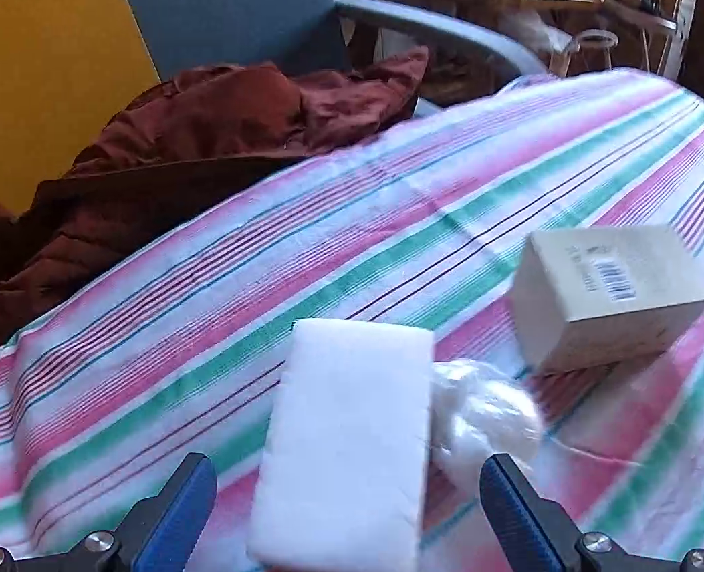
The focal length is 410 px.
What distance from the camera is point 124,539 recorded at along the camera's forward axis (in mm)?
66

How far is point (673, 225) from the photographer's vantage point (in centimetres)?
24.1

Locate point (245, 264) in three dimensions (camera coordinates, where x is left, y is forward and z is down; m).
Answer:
(0.063, 0.241, -0.014)

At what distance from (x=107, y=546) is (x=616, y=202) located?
33.7 cm

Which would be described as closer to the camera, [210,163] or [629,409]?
[629,409]

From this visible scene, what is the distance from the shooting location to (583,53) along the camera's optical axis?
855 mm

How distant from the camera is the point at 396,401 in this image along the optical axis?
5.57 inches

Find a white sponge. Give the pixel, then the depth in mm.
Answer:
[350,453], 130 mm

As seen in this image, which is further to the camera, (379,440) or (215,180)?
(215,180)

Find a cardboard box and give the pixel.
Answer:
(611, 293)

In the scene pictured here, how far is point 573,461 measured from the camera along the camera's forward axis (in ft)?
0.505

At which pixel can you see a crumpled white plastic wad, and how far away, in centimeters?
(484, 419), 13.5 centimeters

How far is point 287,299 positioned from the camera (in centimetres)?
22.1

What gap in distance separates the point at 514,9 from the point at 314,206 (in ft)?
2.366

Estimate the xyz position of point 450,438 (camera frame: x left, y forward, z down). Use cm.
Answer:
(-3.6, 13.8, 5.4)

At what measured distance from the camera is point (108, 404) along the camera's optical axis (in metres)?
0.188

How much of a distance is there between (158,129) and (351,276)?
0.253m

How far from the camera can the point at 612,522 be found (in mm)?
133

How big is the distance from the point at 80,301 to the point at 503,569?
29.6 centimetres

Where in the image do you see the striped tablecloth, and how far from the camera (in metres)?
(658,466), 0.144 metres

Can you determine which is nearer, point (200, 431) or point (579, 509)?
point (579, 509)
